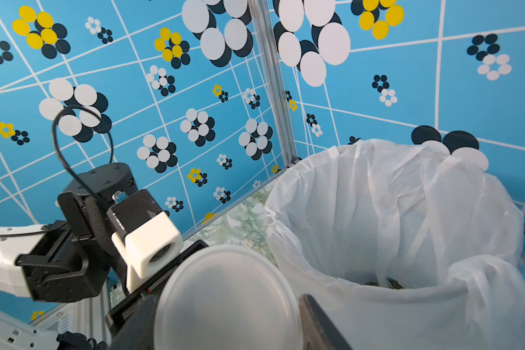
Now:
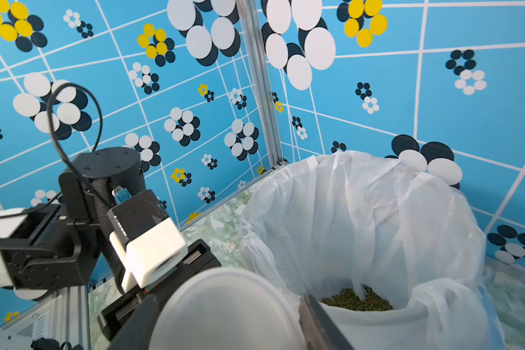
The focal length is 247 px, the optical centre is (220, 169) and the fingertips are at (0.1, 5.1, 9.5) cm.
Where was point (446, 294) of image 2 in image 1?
[486, 269]
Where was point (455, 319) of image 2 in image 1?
[496, 295]
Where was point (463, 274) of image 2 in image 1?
[502, 251]
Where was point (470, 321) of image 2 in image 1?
[513, 296]
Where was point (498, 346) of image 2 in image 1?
out of view
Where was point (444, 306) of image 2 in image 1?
[484, 281]
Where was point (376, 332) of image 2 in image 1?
[413, 310]
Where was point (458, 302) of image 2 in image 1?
[500, 277]
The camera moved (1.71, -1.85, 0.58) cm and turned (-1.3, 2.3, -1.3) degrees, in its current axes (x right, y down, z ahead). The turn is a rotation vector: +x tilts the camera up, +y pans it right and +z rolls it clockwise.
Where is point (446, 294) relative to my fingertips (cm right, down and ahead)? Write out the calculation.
In image 1: (486, 269)
Lens distortion: small, but non-square pixels can throw off triangulation
Estimated depth ≈ 19.0 cm
Right of the camera ≈ 17.4 cm
Down from the camera ≈ 9.0 cm
Offset = (right, down, depth) − fingertips = (17.4, 9.0, 19.0) − (0.1, 5.1, 9.5) = (17.3, 3.9, 9.5) cm
Is that point where the fingertips would close? no
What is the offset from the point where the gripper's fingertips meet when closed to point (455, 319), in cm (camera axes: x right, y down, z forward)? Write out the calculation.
In image 1: (496, 295)
Lens distortion: small
With the camera's turn undone = (496, 295) rotated by (1.3, -2.3, 1.3) degrees = (469, 289)
Parallax in y = 289 − 319 = -30 px
Pixels from centre = 289 − 169 = 120 px
Depth = (focal length × move down − pixels from centre × move ahead) / parallax = (247 × (-1.85) − 120 × 0.58) / (-30) = (-456.95 − 69.6) / (-30) = -526.55 / (-30) = 17.6 cm
Right of the camera ≈ 16.7 cm
Down from the camera ≈ 10.1 cm
Offset = (right, down, depth) − fingertips = (16.7, 10.1, 17.6) − (0.1, 5.1, 9.5) = (16.6, 5.0, 8.1) cm
Is that point where the fingertips would close? no
